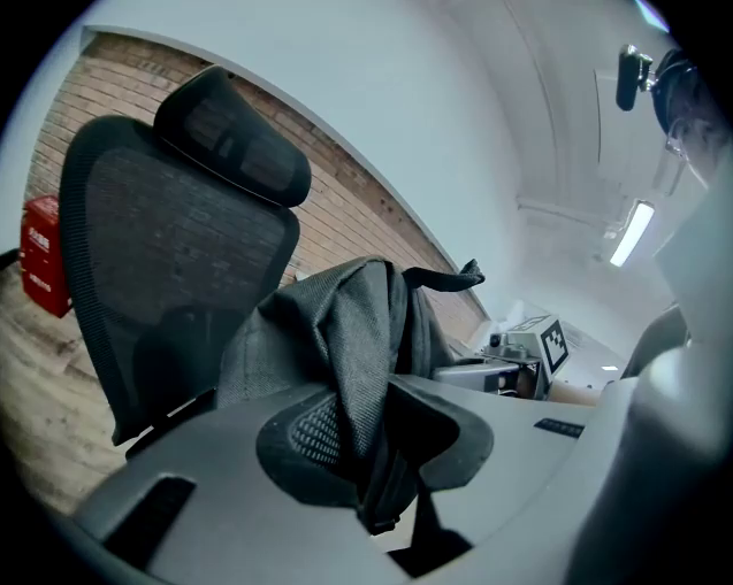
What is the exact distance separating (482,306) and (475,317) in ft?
1.693

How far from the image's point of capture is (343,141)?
2.133 feet

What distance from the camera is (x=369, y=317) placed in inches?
3.92

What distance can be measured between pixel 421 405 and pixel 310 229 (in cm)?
92.8

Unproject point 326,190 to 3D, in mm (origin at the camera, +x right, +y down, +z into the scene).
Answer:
(-206, -524, 800)

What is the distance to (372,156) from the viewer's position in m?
0.726

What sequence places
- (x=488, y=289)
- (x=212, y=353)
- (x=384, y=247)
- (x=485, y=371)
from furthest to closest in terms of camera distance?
(x=488, y=289)
(x=384, y=247)
(x=212, y=353)
(x=485, y=371)

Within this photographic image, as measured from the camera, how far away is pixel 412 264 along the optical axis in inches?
52.31

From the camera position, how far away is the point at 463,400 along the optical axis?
65mm

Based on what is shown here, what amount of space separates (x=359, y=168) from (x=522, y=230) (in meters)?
2.560

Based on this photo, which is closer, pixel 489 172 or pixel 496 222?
pixel 489 172

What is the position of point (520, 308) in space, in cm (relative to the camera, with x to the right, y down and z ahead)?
(310.9, 33.0, 282.7)

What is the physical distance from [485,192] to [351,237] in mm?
1280

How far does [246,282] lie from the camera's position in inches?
14.42

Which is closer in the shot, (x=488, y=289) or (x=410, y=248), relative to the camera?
(x=410, y=248)

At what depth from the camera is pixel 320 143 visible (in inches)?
26.36

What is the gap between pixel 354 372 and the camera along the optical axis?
0.087m

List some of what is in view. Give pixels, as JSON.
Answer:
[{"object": "strap", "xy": [449, 278]}]
